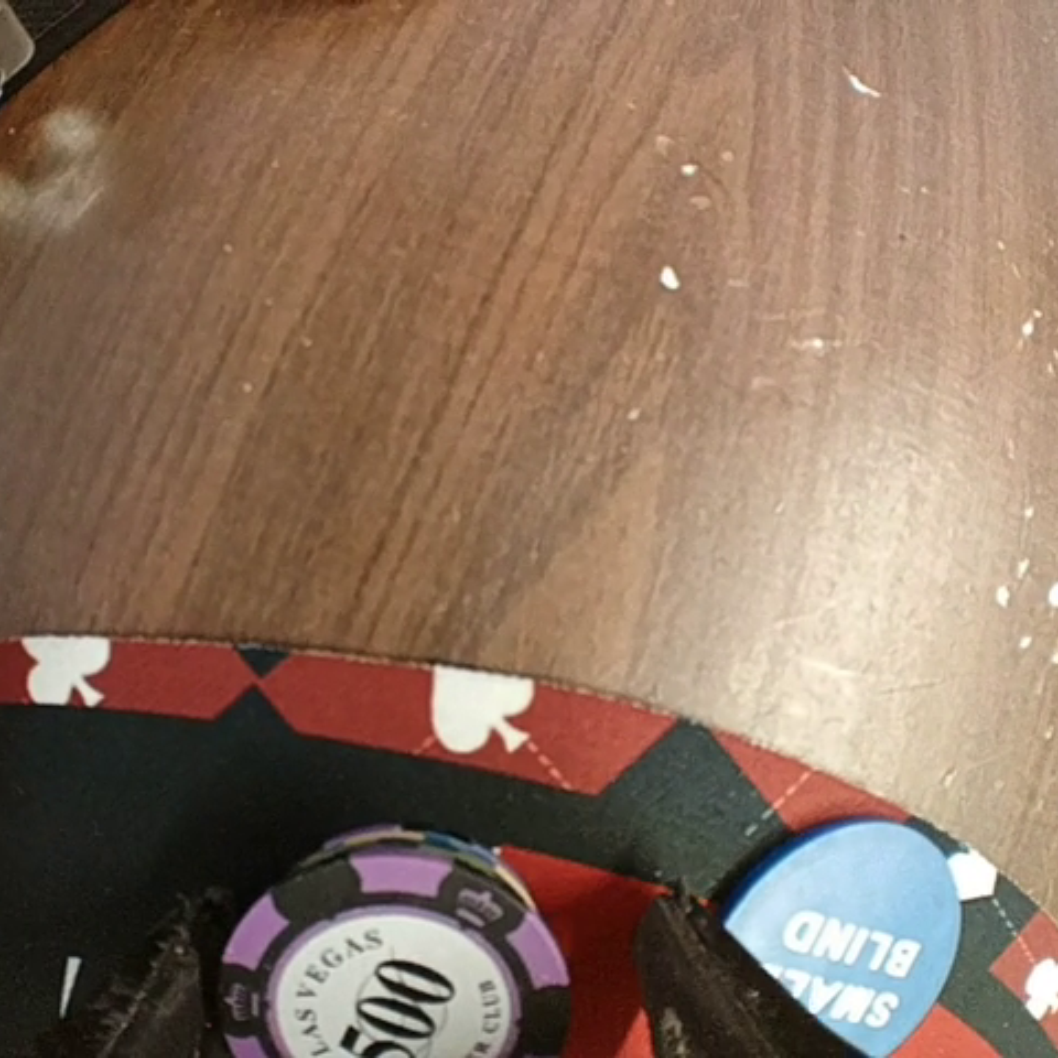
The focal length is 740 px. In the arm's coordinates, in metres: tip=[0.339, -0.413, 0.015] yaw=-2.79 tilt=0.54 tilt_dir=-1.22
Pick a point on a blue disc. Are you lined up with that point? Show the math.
Blue disc: at (849, 915)
Where the gripper would land: (441, 930)
Offset right in the picture ≈ 0.063 m
Offset up in the picture ≈ -0.003 m
Picture right, in the arm's axes = (cos(yaw), sin(yaw)) = (cos(-2.79), sin(-2.79)) = (-0.939, -0.344)
Picture up, in the arm's axes = (-sin(yaw), cos(yaw)) = (0.344, -0.939)
Move = offset right * picture right + offset up * picture up = 0.063 * (-0.939, -0.344) + (-0.003) * (0.344, -0.939) = (-0.060, -0.019) m
Goal = tip + move = (0.339, -0.413) + (-0.060, -0.019) = (0.279, -0.432) m
Length of the move = sqrt((-0.060)^2 + (-0.019)^2) = 0.063 m
Lined up (within 0.02 m)? 0.063 >= 0.02, so no
